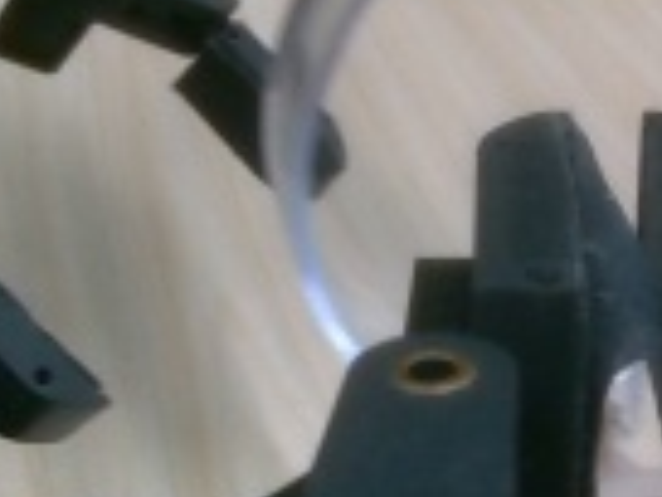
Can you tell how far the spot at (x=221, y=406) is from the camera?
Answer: 0.275 metres
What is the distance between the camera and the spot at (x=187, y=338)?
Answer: 0.290 metres
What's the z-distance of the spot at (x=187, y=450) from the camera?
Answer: 0.266 metres
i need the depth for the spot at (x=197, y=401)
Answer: 0.276 metres
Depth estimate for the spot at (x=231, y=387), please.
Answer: 0.279 metres
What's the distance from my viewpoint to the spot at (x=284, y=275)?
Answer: 0.305 metres
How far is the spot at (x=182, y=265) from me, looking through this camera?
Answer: 0.308 metres
